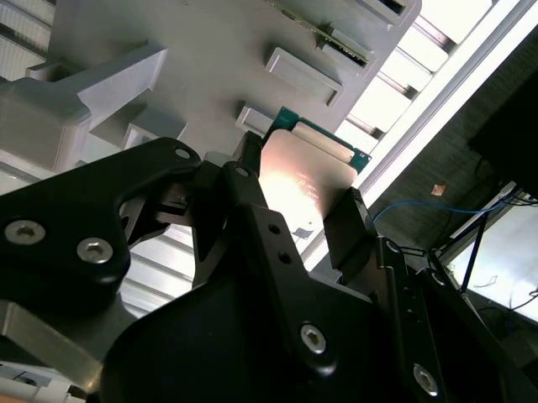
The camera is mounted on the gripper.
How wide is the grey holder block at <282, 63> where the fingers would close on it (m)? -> Around 0.018 m, I'd say.
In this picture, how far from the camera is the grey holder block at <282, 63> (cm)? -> Roughly 23.3 cm.
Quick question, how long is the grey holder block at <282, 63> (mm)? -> 57 mm or so.
